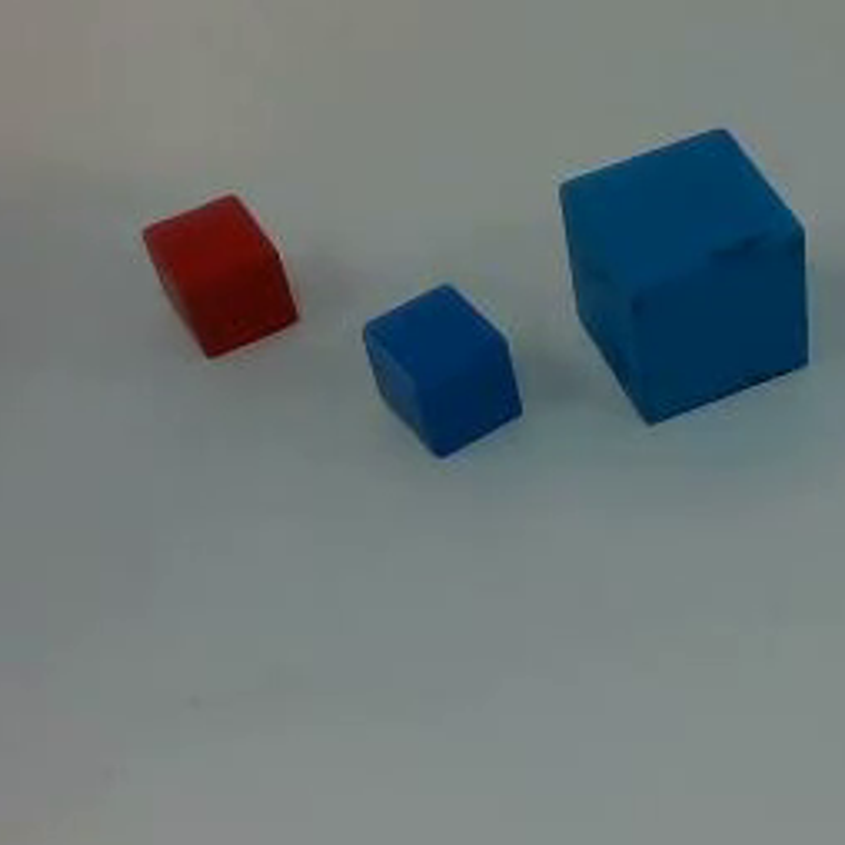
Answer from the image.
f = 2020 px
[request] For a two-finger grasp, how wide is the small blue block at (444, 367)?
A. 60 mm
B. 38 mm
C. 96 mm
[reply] B
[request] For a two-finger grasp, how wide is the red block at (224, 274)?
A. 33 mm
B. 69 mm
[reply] A
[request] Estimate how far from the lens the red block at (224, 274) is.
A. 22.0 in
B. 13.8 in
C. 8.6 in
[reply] A
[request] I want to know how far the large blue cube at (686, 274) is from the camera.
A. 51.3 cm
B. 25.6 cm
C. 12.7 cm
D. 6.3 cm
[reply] A
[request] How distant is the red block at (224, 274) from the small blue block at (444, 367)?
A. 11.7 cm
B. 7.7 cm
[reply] B
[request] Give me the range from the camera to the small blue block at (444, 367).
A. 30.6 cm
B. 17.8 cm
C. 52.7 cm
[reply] C
